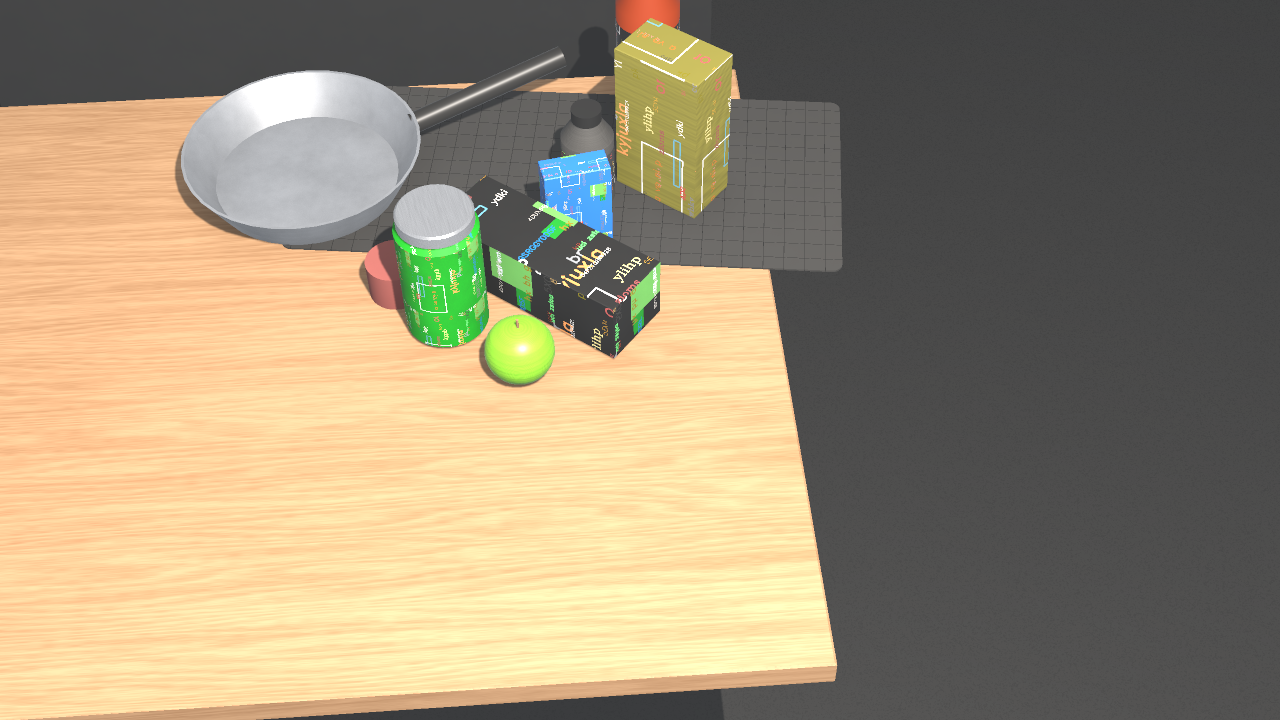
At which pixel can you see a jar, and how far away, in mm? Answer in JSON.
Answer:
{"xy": [440, 265], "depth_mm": 1512}

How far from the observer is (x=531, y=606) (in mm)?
1409

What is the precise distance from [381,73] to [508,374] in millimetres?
840

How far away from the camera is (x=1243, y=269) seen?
2.791 meters

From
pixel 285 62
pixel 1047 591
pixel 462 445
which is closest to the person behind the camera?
pixel 462 445

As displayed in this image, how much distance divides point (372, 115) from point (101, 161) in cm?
28.5

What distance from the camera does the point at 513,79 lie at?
176.3cm

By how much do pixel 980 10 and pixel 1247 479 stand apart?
1.151 meters

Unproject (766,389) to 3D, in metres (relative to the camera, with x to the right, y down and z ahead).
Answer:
(0.116, 0.027, 1.564)

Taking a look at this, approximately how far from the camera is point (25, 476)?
150.3 centimetres

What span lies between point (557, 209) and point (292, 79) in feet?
1.174

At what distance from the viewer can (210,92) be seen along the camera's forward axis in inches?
88.59

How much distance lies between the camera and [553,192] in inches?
64.03

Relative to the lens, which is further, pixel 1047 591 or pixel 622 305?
pixel 1047 591

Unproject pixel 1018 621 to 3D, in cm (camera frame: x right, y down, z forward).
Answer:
(52.1, 36.0, 234.7)

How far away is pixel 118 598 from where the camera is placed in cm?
141.7

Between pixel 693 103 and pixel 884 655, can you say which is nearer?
pixel 693 103

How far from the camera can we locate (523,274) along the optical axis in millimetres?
1587
